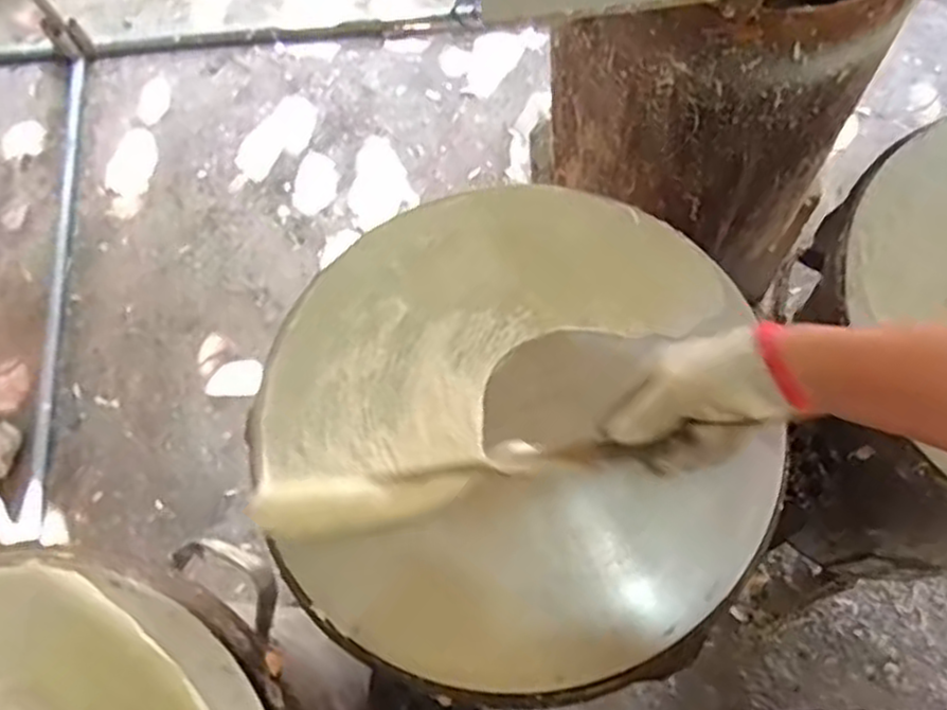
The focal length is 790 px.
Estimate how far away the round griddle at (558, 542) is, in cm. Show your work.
Opposite edges: (248, 445), (785, 445)
True span ≈ 40.4 cm
Span in the image = 785 − 248 = 537 px
Depth = focal length × true span / span in the image = 790 × 40.4 / 537 = 59.4 cm
